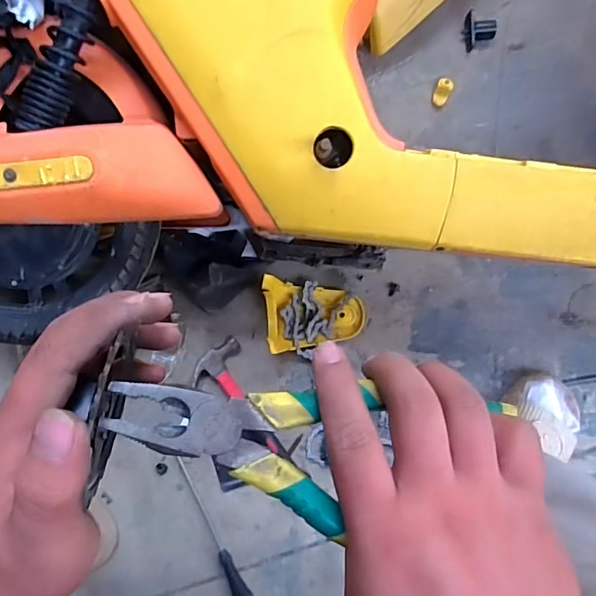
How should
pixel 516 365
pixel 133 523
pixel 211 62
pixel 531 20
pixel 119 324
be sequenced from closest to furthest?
pixel 119 324 < pixel 211 62 < pixel 133 523 < pixel 516 365 < pixel 531 20

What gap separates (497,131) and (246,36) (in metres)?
0.51

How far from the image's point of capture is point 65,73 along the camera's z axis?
1.745ft

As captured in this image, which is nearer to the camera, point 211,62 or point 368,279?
point 211,62

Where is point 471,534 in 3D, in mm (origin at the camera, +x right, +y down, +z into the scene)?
(68, 94, 194)

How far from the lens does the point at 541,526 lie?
205 mm

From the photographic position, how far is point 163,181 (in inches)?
21.27

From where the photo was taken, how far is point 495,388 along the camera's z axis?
0.79 metres

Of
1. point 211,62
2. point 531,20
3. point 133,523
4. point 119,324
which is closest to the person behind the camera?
point 119,324

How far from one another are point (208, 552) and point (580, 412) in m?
0.61

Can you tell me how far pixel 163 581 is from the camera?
70.3 centimetres

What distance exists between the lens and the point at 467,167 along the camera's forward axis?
0.54 metres

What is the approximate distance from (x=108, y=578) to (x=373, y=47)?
928mm

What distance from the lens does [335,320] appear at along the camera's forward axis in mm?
769

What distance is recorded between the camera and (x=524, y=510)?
20.4cm

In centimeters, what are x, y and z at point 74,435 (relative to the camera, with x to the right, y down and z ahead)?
(-7.7, 4.8, 15.9)

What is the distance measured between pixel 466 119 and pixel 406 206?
0.38 metres

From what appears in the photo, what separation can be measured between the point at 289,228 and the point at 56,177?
25.6cm

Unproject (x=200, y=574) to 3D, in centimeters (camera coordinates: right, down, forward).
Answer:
(-14.9, 42.2, 70.3)

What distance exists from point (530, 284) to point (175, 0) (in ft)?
2.10

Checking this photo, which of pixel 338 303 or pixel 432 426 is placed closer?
pixel 432 426

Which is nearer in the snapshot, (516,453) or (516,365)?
(516,453)

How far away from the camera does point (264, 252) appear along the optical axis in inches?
29.46
